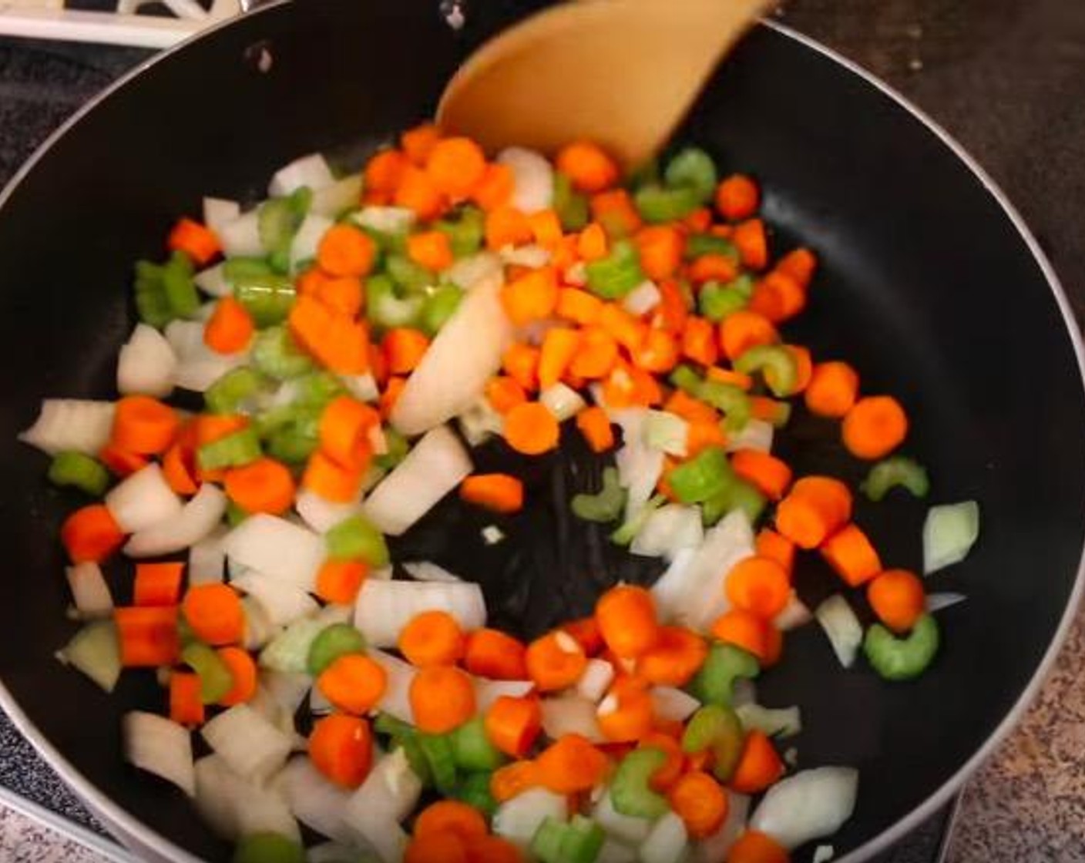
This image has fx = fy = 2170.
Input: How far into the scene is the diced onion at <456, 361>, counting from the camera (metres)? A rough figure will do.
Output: That's 0.58 m.
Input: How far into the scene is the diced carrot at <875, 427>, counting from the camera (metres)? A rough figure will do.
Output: That's 0.58 m.
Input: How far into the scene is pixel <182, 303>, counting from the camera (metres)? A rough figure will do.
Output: That's 0.59 m.
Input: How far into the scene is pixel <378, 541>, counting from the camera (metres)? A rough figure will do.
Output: That's 0.55 m.
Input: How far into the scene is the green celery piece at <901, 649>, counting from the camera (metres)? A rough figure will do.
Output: That's 0.54 m.
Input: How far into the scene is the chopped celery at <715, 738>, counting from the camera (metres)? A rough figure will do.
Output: That's 0.52 m.
